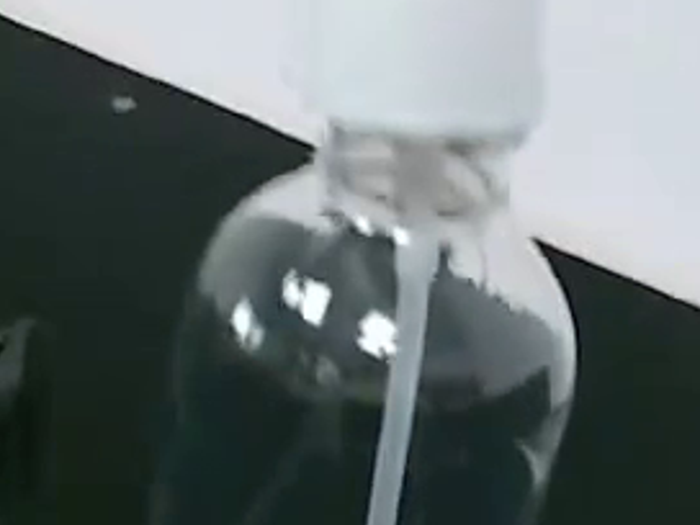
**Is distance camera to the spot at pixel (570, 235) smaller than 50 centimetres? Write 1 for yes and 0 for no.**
1

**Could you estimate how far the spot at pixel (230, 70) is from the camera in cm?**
40.9

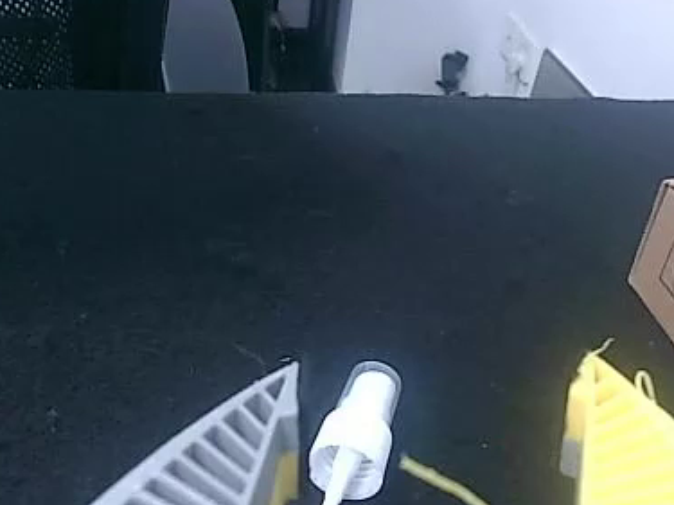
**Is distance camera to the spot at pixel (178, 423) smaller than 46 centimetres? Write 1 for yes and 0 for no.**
1

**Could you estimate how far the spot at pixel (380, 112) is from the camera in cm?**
46.5

